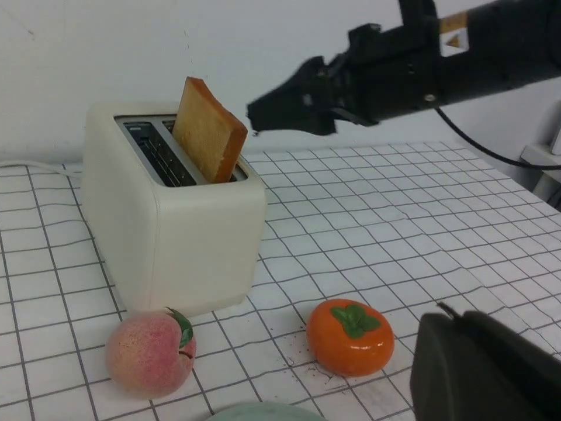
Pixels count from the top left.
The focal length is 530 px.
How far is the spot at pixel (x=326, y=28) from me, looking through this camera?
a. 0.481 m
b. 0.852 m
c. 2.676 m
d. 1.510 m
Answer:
b. 0.852 m
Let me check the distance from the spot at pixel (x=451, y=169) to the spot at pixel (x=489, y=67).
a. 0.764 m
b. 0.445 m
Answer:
a. 0.764 m
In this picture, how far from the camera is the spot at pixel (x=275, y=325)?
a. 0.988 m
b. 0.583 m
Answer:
b. 0.583 m
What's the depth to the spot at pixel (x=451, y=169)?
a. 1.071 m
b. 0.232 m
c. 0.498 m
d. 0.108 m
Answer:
a. 1.071 m
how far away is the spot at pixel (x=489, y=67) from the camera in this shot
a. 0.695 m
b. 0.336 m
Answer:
b. 0.336 m
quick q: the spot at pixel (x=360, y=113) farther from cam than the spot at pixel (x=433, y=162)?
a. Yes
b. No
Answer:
b. No
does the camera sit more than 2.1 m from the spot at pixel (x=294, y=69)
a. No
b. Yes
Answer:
a. No
